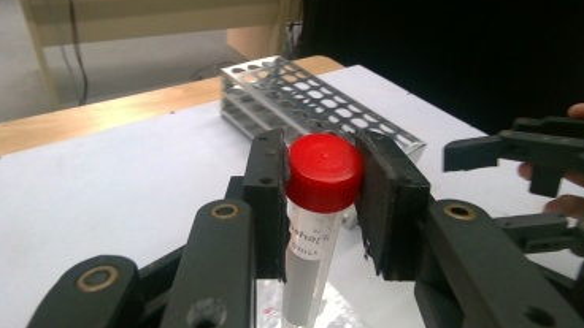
How far does the red cap lie from the point of view of this shot? Tell me briefly.
Roughly 10.4 centimetres.
I need the width of the red cap. Tell me briefly.
I'd estimate 2.0 centimetres.
